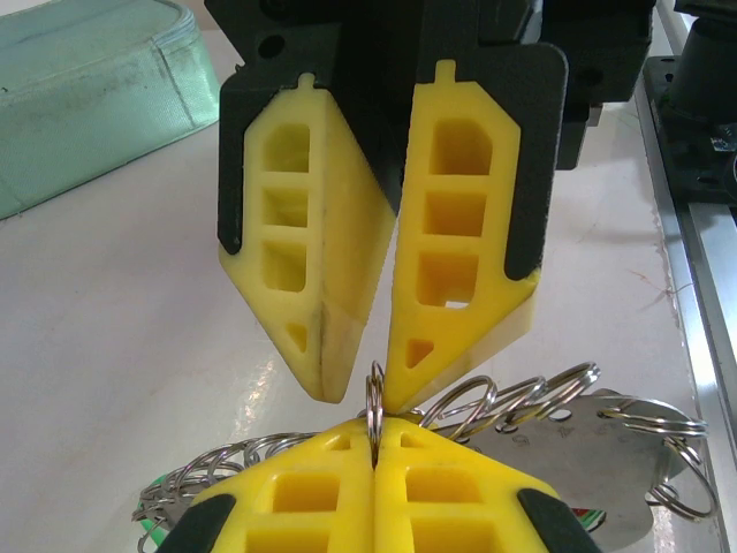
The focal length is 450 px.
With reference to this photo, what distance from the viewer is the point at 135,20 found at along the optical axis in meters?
0.398

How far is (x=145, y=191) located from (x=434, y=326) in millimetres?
355

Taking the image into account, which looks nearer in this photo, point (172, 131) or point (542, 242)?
point (542, 242)

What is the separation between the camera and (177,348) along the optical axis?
0.252 m

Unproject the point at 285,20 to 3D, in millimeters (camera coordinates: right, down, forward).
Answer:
(-18, -55, 97)

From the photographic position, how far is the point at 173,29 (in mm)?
377

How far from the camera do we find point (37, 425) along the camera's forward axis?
0.229 meters

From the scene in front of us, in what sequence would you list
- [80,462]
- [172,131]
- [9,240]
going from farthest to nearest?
[172,131] → [9,240] → [80,462]

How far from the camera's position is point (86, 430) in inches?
8.78

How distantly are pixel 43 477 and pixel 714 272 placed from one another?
0.352m

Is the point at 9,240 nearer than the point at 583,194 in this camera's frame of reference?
No

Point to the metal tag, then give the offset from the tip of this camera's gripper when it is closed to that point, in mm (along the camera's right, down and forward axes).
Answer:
(598, 461), offset (58, 13, 22)

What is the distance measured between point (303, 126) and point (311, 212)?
0.018m

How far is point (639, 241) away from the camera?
0.862ft

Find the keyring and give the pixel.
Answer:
(374, 407)

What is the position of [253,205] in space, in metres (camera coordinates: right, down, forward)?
(-0.024, -0.015, 0.094)

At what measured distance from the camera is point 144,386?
23.7 centimetres

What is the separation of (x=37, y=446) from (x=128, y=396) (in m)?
0.045

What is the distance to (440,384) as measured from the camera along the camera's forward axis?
86mm
